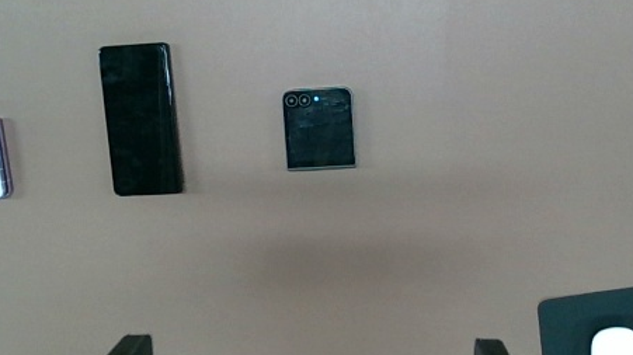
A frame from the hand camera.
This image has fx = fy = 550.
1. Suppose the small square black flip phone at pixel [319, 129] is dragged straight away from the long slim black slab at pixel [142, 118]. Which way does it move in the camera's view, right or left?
right
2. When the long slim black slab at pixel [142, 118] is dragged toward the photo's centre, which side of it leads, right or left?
right
